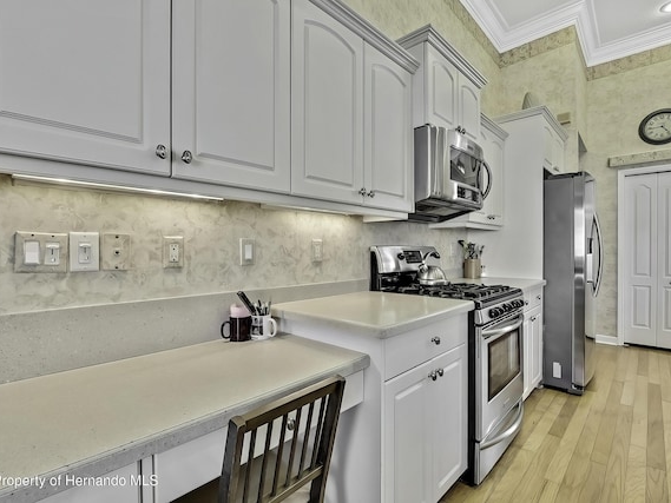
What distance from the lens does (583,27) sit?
391cm

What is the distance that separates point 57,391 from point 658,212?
5.65 meters

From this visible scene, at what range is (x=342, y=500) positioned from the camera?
1.30m

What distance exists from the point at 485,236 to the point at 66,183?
133 inches

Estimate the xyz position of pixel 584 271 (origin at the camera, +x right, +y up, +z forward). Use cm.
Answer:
(207, -17, 303)

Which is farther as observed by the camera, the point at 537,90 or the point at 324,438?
the point at 537,90

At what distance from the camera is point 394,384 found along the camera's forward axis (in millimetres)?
1269

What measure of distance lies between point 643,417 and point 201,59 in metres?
3.43

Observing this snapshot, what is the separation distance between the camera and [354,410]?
129 centimetres

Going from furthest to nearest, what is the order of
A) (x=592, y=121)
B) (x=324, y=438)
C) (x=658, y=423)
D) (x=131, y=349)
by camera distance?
(x=592, y=121)
(x=658, y=423)
(x=131, y=349)
(x=324, y=438)

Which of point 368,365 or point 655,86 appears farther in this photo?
point 655,86

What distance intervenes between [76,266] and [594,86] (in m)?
5.75

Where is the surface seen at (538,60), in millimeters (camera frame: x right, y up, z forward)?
(2206, 2084, 3953)

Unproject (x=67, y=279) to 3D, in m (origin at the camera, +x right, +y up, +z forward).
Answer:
(-0.81, -0.09, 1.04)

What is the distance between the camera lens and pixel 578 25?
379 cm

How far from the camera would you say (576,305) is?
9.85 feet

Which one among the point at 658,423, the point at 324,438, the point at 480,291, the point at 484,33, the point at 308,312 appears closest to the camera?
the point at 324,438

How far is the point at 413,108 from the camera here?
6.64 feet

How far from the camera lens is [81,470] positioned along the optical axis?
0.60m

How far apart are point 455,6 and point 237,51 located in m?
2.98

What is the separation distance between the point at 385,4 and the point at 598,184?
12.5 ft

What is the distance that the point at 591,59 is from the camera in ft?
14.8
